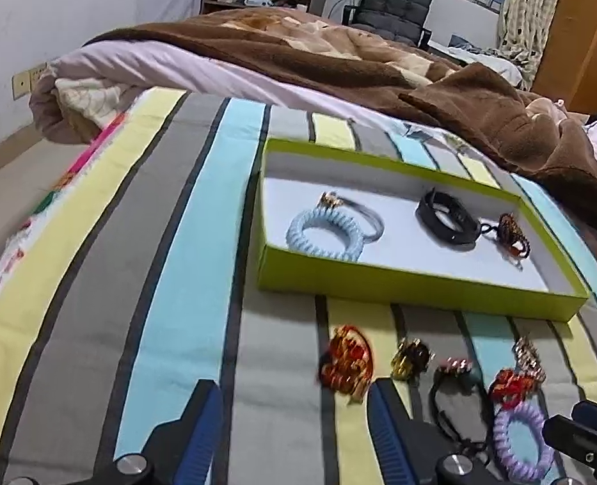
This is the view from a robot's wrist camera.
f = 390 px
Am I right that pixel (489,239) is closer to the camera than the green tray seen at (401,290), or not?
No.
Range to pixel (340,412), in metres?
Estimated at 0.18 m.
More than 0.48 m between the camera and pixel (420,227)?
No.
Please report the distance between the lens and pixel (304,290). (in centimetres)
Around 24 cm.
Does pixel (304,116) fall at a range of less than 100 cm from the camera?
Yes.
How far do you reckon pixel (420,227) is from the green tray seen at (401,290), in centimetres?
They're about 11 cm apart.
